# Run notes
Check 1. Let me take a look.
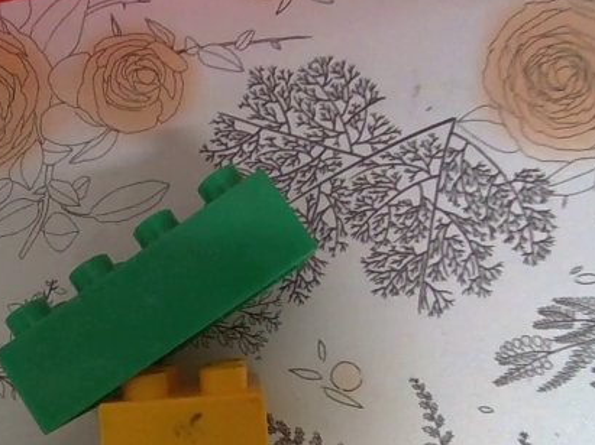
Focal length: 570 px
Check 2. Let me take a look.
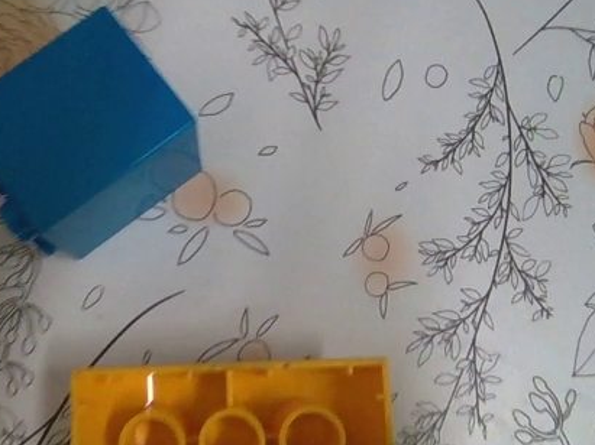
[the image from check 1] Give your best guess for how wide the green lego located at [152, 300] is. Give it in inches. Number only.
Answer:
0.8
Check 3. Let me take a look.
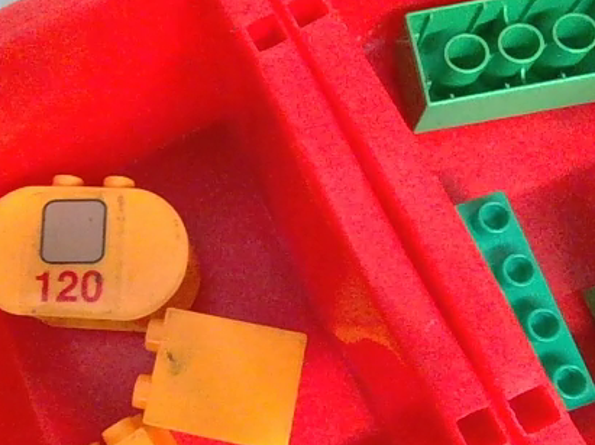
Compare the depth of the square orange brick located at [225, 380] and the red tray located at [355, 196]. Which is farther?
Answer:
square orange brick
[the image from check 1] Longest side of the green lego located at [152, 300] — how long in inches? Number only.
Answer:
2.5
